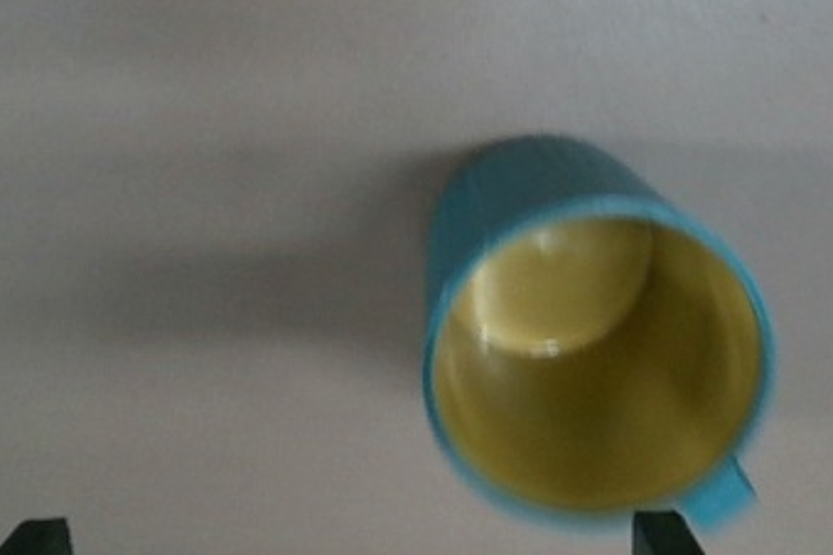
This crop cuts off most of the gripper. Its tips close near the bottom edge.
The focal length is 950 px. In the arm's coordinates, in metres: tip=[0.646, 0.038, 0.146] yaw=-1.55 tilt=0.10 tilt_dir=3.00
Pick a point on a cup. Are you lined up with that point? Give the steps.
Cup: pixel (598, 359)
Going straight down, the gripper lands at: (387, 262)
Gap right in the picture ~ 0.068 m
Gap up in the picture ~ -0.029 m
Picture right, in the arm's axes = (cos(yaw), sin(yaw)) = (cos(-1.55), sin(-1.55)) = (0.021, -1.000)
Picture up, in the arm's axes = (-sin(yaw), cos(yaw)) = (1.000, 0.021)
Move = gap right * picture right + gap up * picture up = 0.068 * (0.021, -1.000) + (-0.029) * (1.000, 0.021) = (-0.028, -0.069) m
Goal = tip + move = (0.646, 0.038) + (-0.028, -0.069) = (0.618, -0.031) m
Length of the move = sqrt((-0.028)**2 + (-0.069)**2) = 0.074 m
Lined up (within 0.02 m)? 0.074 >= 0.02, so no
